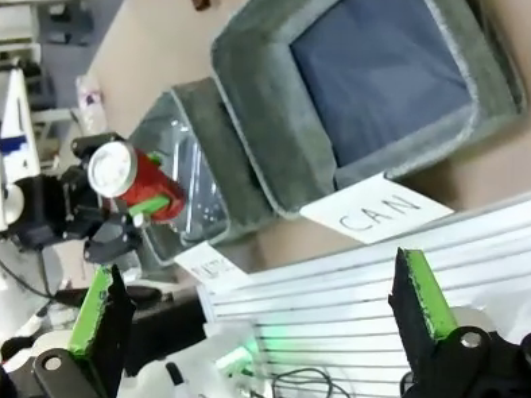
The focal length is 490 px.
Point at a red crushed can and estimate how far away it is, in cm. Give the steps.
Position in the image: (120, 172)
Endpoints: (125, 201), (152, 159)
Apparent size = sqrt((152 - 125)**2 + (201 - 159)**2) = 50 px
Actual size ~ 4.7 cm
Distance = focal length * actual size / apparent size = 490 * 4.7 / 50 = 46.1 cm
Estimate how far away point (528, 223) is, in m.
0.510
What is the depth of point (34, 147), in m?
2.041
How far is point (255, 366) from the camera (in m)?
1.024
